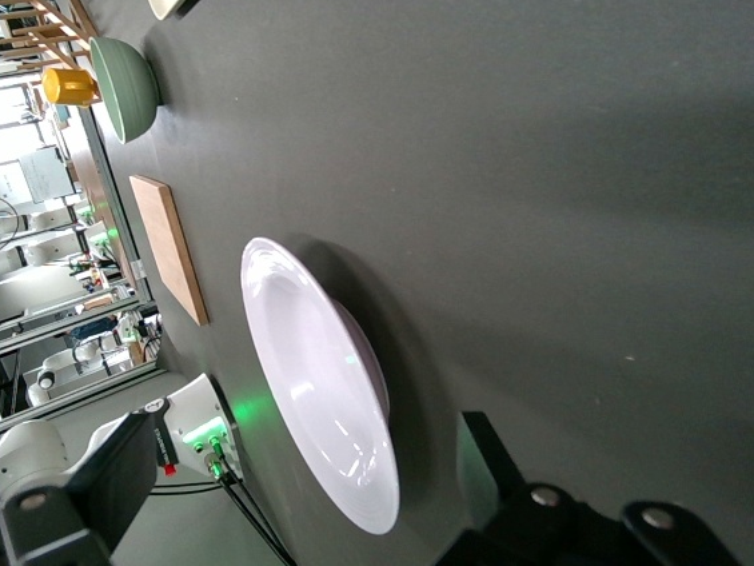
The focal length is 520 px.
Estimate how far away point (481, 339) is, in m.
0.235
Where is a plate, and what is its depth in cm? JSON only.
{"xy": [319, 365], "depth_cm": 41.5}
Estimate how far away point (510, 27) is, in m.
0.169
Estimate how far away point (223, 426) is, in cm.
97.2
